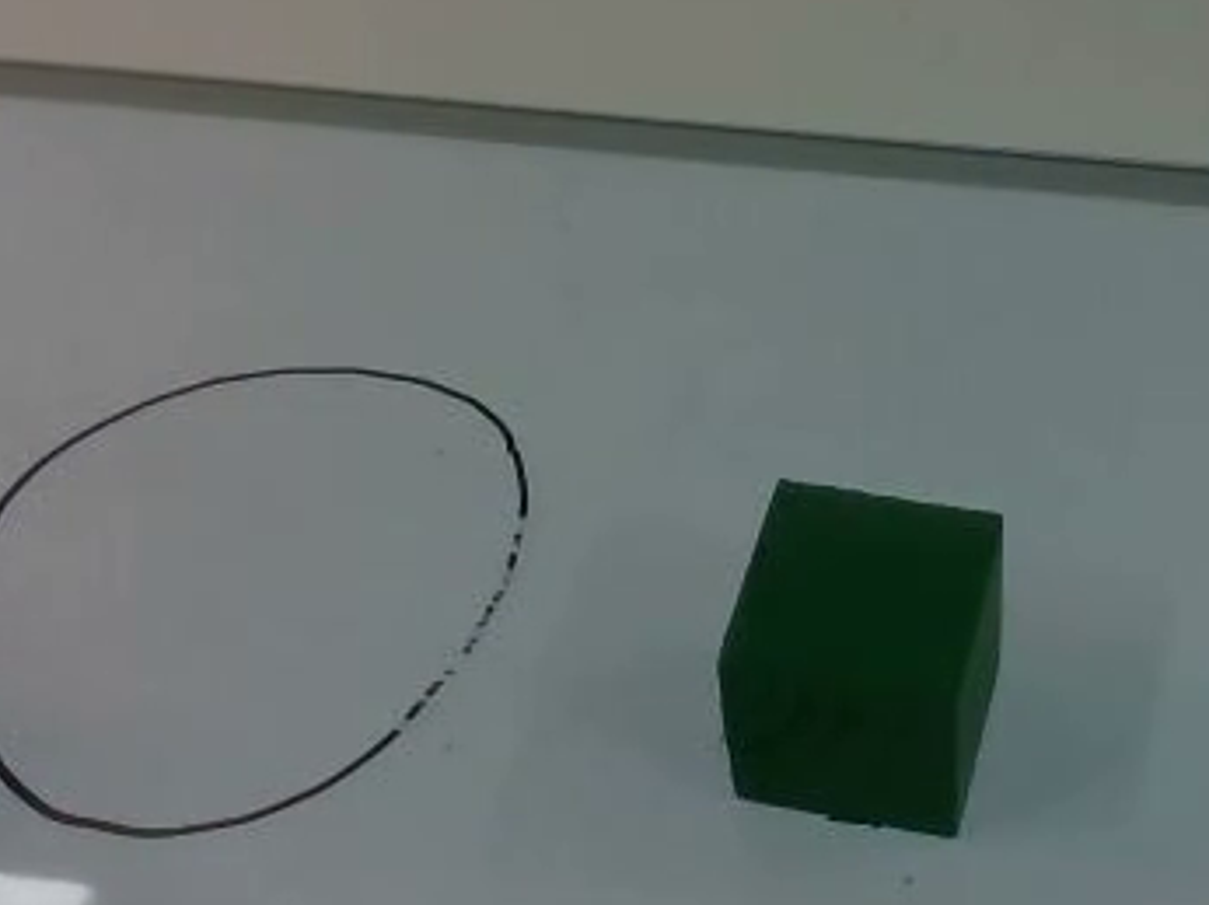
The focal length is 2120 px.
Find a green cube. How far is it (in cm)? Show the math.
Position in the image: (861, 641)
Endpoints: (833, 819), (884, 498)
Apparent span = √((884 − 833)² + (819 − 498)²) = 325 px
Physical span ≈ 6.7 cm
Depth = focal length × physical span / apparent span = 2120 × 6.7 / 325 = 43.7 cm
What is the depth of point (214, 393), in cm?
53.1
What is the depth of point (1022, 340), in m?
0.537
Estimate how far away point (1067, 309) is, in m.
0.545
